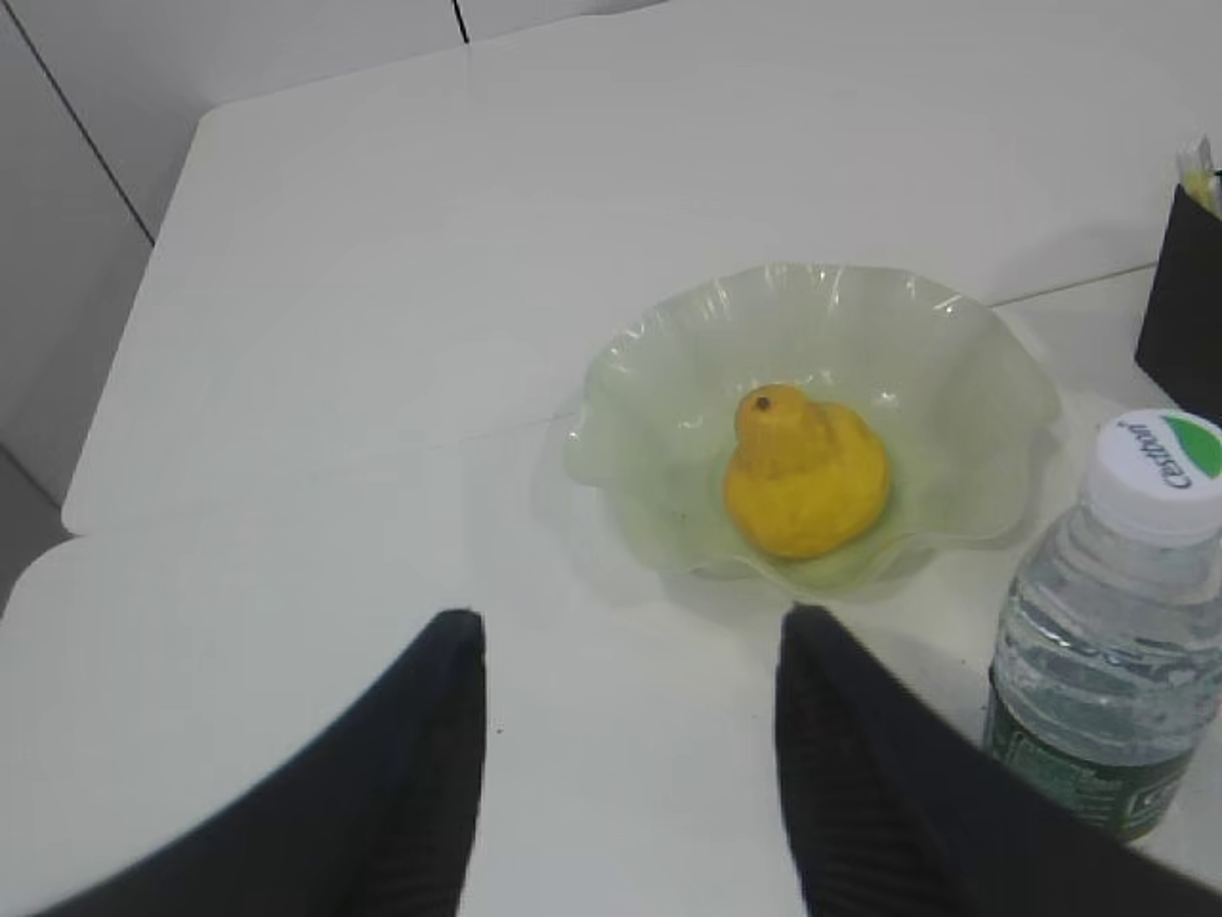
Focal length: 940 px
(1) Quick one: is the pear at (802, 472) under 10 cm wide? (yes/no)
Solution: Yes
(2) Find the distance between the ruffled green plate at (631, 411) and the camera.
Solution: 48.7 cm
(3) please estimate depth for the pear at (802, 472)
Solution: 39.9 cm
